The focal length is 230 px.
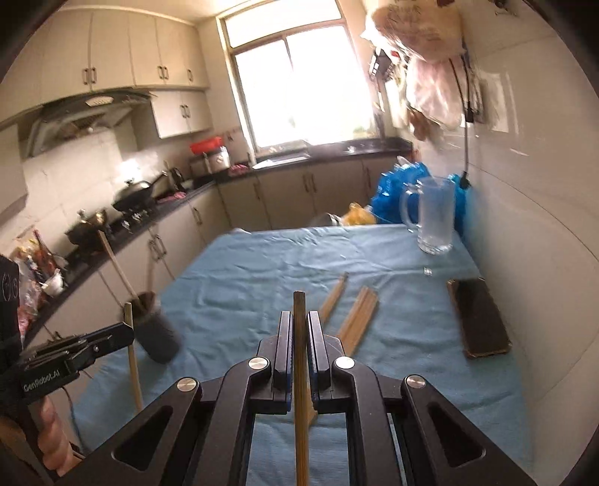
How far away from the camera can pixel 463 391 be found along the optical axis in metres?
0.187

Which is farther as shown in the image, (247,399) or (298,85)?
(298,85)

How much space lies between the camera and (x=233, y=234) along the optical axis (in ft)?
2.407

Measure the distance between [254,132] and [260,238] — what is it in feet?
6.017

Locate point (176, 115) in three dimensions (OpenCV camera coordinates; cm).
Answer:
(-98.8, -119.2, 145.8)

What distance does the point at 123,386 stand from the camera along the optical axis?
27.3 cm

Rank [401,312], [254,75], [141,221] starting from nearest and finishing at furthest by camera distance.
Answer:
[401,312]
[141,221]
[254,75]

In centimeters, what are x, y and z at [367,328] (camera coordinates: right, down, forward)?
(10.9, 10.5, 32.0)

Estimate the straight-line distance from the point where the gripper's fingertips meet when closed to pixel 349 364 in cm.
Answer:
5.6

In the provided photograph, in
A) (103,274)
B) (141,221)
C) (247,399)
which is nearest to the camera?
(247,399)

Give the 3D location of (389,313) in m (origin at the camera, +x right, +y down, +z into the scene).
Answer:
(0.149, 0.088, 0.333)

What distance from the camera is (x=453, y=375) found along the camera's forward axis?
0.691ft

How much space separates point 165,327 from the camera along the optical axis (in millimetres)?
321

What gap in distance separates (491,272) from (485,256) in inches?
2.26

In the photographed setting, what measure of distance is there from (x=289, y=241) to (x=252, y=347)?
13.22 inches

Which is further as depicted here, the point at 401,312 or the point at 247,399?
the point at 401,312

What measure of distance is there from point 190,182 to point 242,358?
180.6 centimetres

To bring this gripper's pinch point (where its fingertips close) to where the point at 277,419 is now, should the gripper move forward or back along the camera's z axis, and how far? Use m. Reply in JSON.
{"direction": "forward", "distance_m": 0.097}

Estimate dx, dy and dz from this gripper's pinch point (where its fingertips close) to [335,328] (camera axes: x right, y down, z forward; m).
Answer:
(0.060, 0.071, 0.206)

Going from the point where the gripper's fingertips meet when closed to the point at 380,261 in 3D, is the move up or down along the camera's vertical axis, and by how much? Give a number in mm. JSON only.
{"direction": "up", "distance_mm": 30}

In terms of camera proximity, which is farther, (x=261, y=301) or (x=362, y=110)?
(x=362, y=110)

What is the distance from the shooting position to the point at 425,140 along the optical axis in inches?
33.27

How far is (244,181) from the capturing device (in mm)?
1617

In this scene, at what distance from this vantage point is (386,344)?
0.943ft

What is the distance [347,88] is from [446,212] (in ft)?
6.002

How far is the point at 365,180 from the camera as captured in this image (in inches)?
54.79

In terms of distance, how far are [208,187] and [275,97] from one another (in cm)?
111.0
